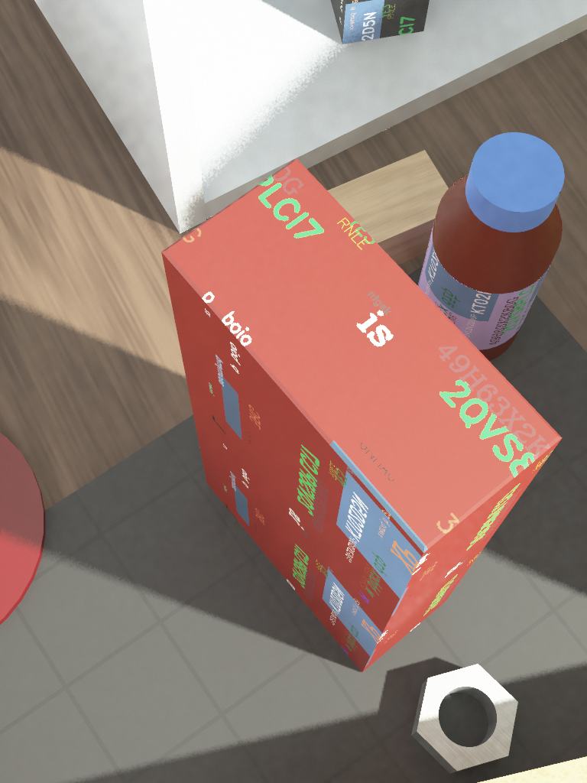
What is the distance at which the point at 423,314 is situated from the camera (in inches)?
10.24

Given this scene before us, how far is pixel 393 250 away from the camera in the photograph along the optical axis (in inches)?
18.15

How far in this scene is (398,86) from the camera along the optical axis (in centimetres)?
49.4

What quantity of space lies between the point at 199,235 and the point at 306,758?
0.712 ft

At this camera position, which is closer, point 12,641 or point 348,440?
point 348,440

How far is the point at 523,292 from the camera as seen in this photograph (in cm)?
40.4

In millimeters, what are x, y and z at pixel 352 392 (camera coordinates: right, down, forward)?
(13, 0, 253)

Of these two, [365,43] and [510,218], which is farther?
[365,43]

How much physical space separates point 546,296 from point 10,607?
0.809ft

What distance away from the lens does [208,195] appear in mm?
473

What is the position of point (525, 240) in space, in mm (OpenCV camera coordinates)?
(77, -50, 379)

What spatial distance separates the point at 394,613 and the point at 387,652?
114mm

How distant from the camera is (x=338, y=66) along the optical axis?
498 millimetres

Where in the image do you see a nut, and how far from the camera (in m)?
[494,707], 0.396 m

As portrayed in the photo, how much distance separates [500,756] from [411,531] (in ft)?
0.59

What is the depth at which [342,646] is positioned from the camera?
0.41m

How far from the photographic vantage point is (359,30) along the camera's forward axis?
0.49 metres

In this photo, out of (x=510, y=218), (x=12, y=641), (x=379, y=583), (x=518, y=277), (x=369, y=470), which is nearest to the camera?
(x=369, y=470)

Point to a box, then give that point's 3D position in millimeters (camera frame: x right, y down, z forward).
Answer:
[343, 410], at (11, 4, 251)
